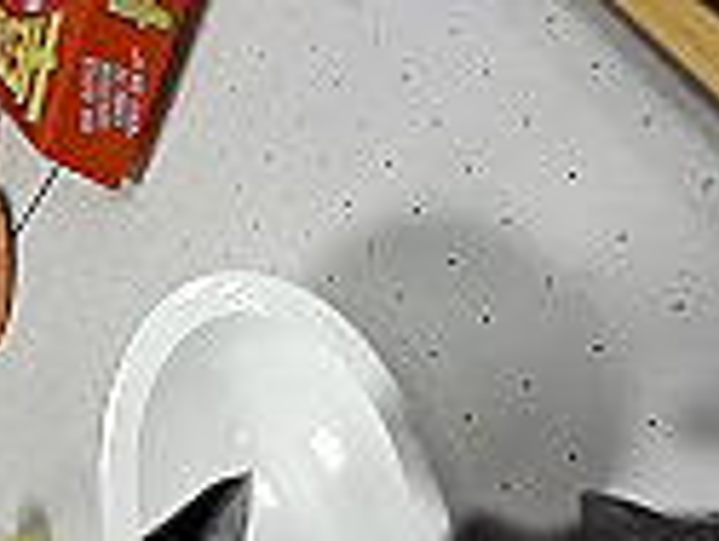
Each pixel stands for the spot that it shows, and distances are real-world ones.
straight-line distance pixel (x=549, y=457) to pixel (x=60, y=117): 27.3 cm
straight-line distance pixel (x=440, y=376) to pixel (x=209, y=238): 14.0 cm
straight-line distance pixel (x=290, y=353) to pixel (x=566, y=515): 9.7 cm
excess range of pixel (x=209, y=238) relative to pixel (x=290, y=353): 8.4 cm
